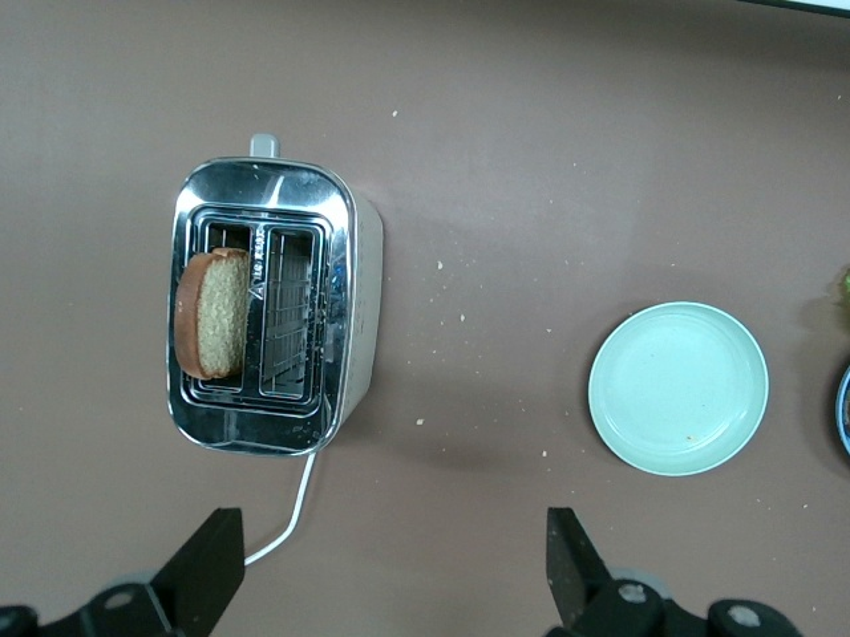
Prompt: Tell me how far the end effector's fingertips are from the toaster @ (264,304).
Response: I'd put it at 29.7 centimeters.

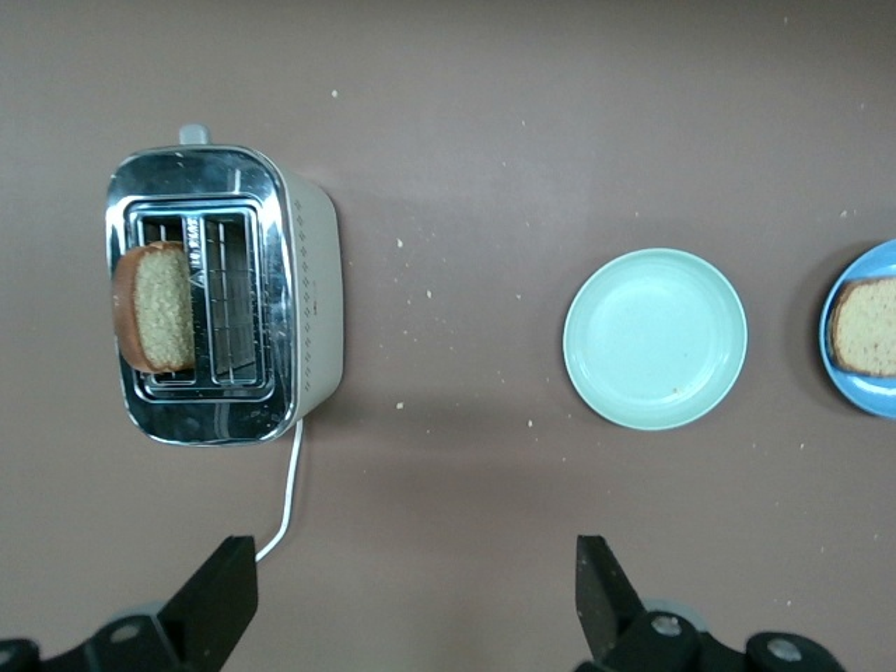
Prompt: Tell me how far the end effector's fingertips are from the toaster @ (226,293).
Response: I'd put it at 37.1 centimeters.

